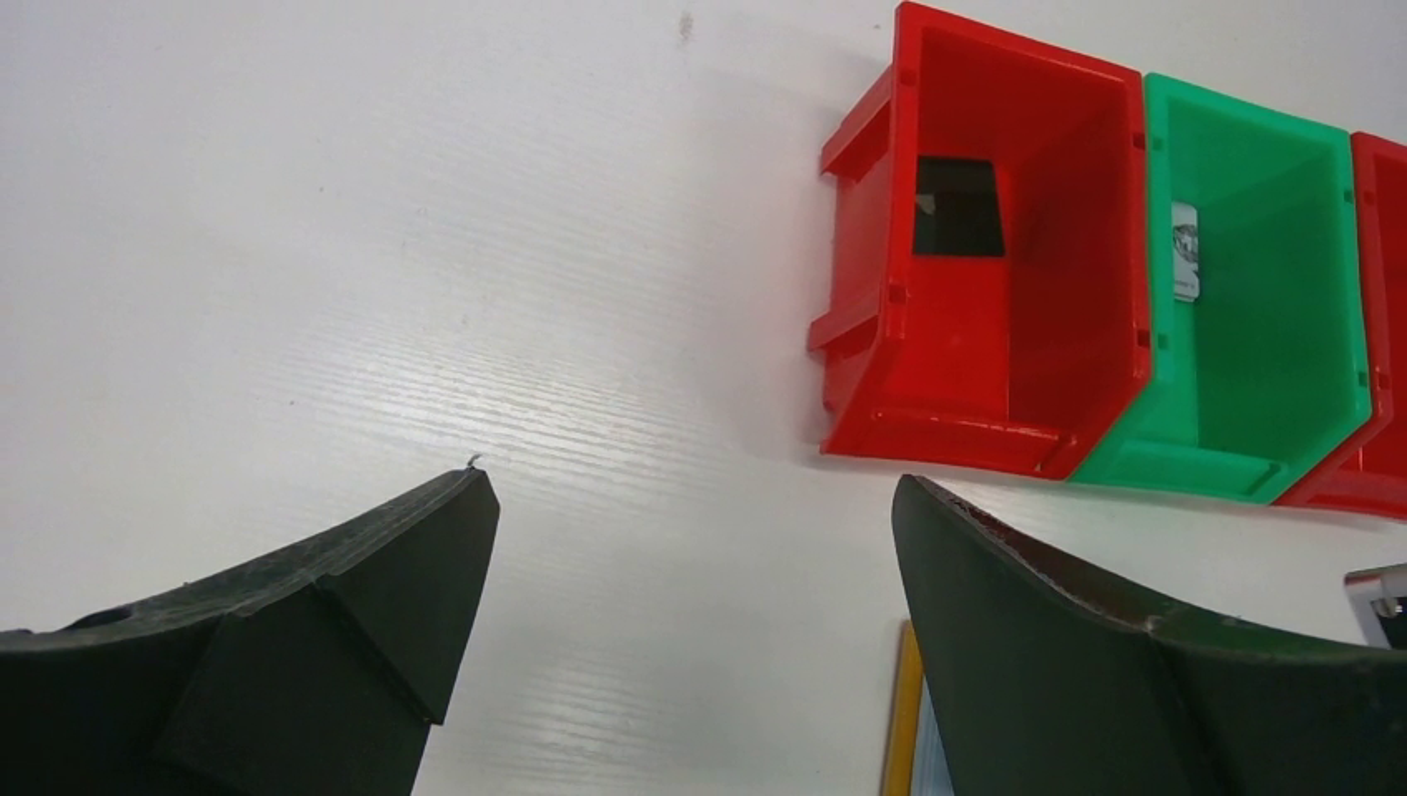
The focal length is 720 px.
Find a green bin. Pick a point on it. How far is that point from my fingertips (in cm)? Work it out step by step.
Where the fingertips would meet: pixel (690, 486), depth: about 14.9 cm
Green bin: pixel (1253, 398), depth: about 35.9 cm
Ahead = object depth - fingertip depth = 35.9 - 14.9 = 21.0 cm
Right of the fingertips: about 27.7 cm
Down from the fingertips: about -2.0 cm
Total distance = sqrt(ahead^2 + right^2 + down^2) = sqrt(21.0^2 + 27.7^2 + (-2.0)^2) = 34.8 cm
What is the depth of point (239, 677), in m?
0.071
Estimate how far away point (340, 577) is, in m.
0.090
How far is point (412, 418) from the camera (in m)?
0.287
